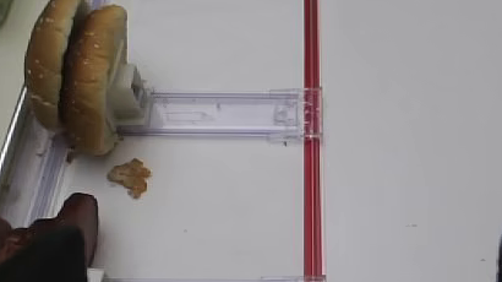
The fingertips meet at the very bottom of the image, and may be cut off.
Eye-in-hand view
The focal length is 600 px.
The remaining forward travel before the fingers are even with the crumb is 0.22 m.
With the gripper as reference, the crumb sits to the left.
